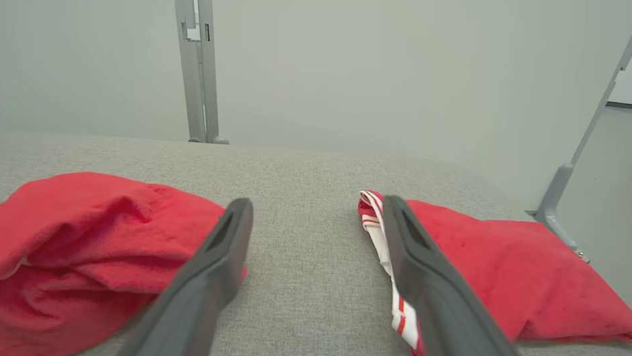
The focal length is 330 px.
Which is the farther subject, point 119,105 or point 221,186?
point 119,105

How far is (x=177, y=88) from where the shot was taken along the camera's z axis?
759mm

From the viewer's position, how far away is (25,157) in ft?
1.276

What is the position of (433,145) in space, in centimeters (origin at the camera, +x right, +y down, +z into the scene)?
(30.7, -8.5, 86.9)

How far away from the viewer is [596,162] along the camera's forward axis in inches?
66.97

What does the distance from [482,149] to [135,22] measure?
0.893 m

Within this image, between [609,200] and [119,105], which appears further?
[609,200]

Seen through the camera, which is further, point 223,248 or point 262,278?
point 262,278

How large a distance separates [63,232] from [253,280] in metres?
0.136

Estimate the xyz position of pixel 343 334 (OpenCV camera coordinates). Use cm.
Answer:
(1.9, 11.1, 23.0)

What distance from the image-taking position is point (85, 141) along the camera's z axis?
452 millimetres

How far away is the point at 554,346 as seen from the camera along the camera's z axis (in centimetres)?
24.3

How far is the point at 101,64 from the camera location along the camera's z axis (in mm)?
721

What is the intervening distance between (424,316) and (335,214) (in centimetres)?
27.7

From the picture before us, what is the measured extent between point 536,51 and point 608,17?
0.172 meters

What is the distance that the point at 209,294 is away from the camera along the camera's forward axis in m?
0.075

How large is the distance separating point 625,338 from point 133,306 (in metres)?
0.365

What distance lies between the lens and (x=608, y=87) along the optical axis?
0.814m

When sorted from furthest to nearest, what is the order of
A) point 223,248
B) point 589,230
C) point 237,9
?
point 589,230
point 237,9
point 223,248

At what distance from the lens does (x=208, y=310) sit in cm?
7.3

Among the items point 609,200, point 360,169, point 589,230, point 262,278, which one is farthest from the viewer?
point 609,200

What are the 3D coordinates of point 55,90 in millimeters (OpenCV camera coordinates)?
(-620, -209, 743)

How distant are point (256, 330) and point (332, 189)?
0.206 m
